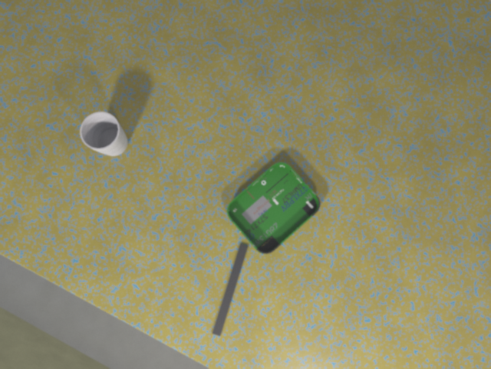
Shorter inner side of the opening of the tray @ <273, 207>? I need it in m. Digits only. 0.088
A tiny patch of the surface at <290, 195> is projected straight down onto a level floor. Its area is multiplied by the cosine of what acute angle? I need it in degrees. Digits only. 0
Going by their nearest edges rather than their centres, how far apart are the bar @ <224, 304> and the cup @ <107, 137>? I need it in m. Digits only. 0.219
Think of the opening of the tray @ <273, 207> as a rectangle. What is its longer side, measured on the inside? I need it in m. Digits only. 0.111
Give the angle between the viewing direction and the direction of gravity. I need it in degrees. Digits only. 10
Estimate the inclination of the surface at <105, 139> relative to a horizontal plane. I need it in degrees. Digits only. 0
